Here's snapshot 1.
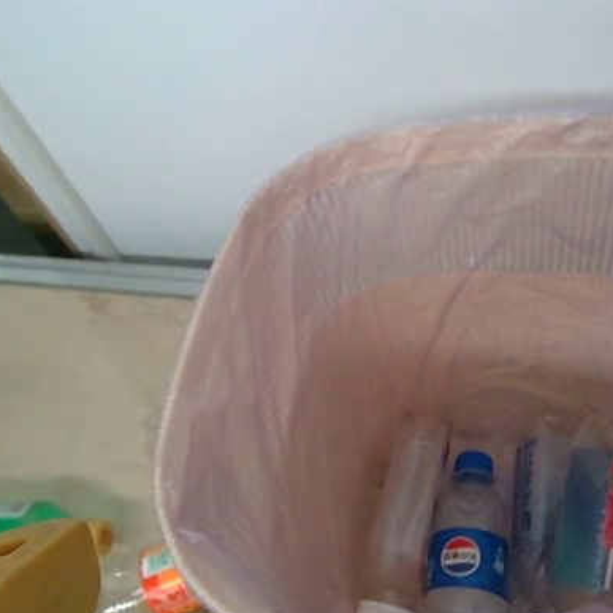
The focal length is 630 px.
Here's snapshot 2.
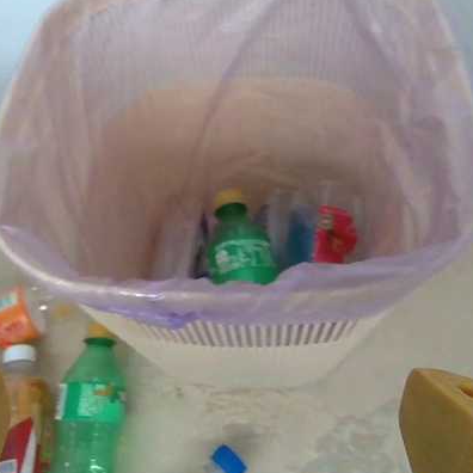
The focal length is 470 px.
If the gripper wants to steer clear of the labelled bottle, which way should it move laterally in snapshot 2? Right.
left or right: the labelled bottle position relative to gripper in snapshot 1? Right.
